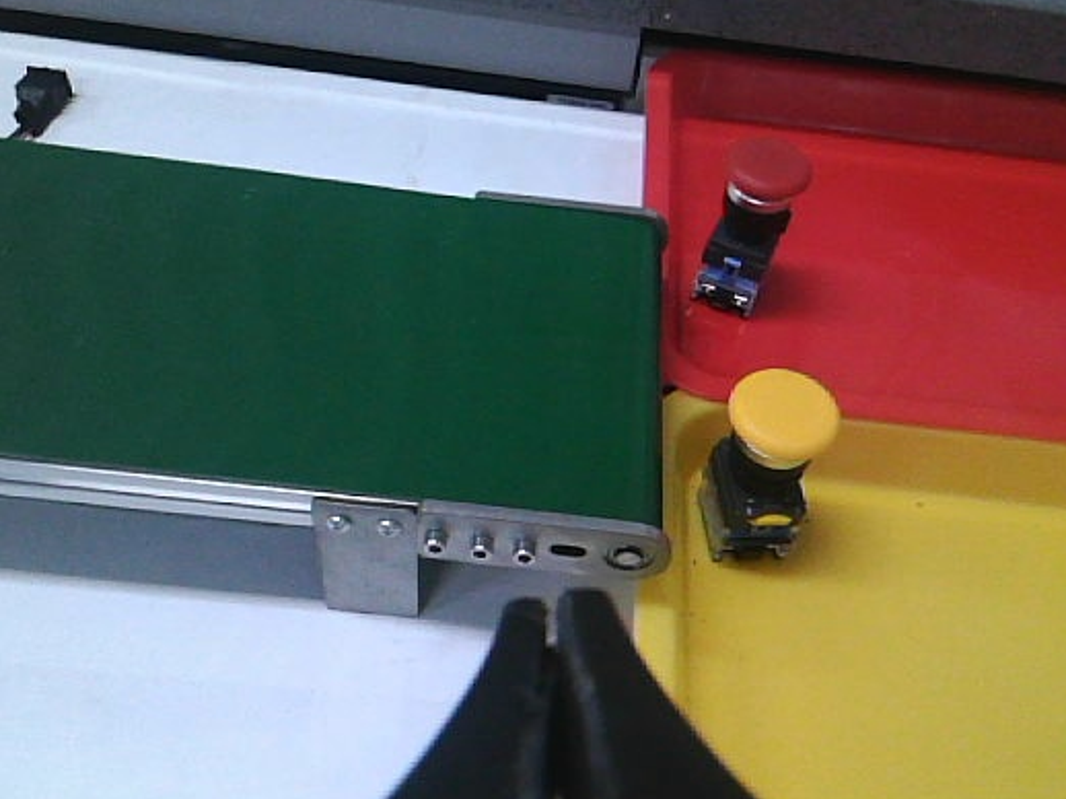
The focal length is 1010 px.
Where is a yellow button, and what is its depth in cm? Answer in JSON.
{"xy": [785, 412], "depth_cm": 34.5}
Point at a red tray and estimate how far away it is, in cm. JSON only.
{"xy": [995, 266], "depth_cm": 51.9}
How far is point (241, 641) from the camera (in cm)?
35.7
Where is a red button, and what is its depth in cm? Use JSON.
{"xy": [770, 169], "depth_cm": 43.0}
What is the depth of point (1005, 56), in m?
0.527
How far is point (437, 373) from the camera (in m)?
0.353
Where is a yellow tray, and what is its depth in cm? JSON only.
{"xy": [962, 690], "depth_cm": 36.6}
